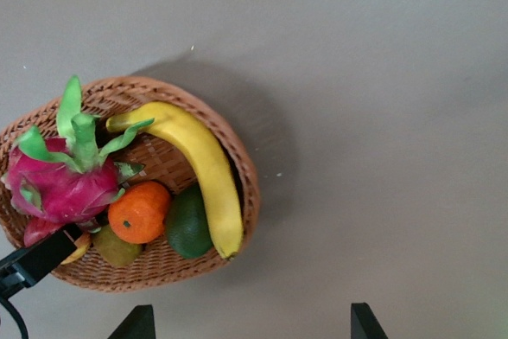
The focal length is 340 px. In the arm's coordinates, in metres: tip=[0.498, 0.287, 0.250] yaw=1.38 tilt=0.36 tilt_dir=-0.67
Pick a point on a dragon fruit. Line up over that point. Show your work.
Dragon fruit: at (62, 180)
Where the gripper would land: (300, 149)
Offset right in the picture ≈ -0.228 m
Offset up in the picture ≈ -0.007 m
Picture right, in the arm's axes = (cos(yaw), sin(yaw)) = (cos(1.38), sin(1.38)) = (0.190, 0.982)
Picture up, in the arm's axes = (-sin(yaw), cos(yaw)) = (-0.982, 0.190)
Move = offset right × picture right + offset up × picture up = -0.228 × (0.190, 0.982) + (-0.007) × (-0.982, 0.190) = (-0.036, -0.225) m
New position = tip + move = (0.498, 0.287) + (-0.036, -0.225) = (0.462, 0.062) m
Distance to move = √((-0.036)² + (-0.225)²) = 0.228 m
Lined up already (within 0.02 m)? 0.228 ≥ 0.02, so no
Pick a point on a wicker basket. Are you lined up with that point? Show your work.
Wicker basket: at (111, 96)
Where the gripper would land: (300, 149)
Offset right in the picture ≈ -0.181 m
Offset up in the picture ≈ 0.069 m
Picture right, in the arm's axes = (cos(yaw), sin(yaw)) = (cos(1.38), sin(1.38)) = (0.190, 0.982)
Picture up, in the arm's axes = (-sin(yaw), cos(yaw)) = (-0.982, 0.190)
Move = offset right × picture right + offset up × picture up = -0.181 × (0.190, 0.982) + 0.069 × (-0.982, 0.190) = (-0.102, -0.165) m
New position = tip + move = (0.498, 0.287) + (-0.102, -0.165) = (0.396, 0.122) m
Distance to move = √((-0.102)² + (-0.165)²) = 0.194 m
Lined up (within 0.02 m)? 0.194 ≥ 0.02, so no
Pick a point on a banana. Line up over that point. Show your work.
Banana: at (174, 125)
Where the gripper would land: (300, 149)
Offset right in the picture ≈ -0.122 m
Offset up in the picture ≈ 0.040 m
Picture right, in the arm's axes = (cos(yaw), sin(yaw)) = (cos(1.38), sin(1.38)) = (0.190, 0.982)
Picture up, in the arm's axes = (-sin(yaw), cos(yaw)) = (-0.982, 0.190)
Move = offset right × picture right + offset up × picture up = -0.122 × (0.190, 0.982) + 0.040 × (-0.982, 0.190) = (-0.062, -0.112) m
New position = tip + move = (0.498, 0.287) + (-0.062, -0.112) = (0.436, 0.175) m
Distance to move = √((-0.062)² + (-0.112)²) = 0.128 m
Lined up already (within 0.02 m)? 0.128 ≥ 0.02, so no
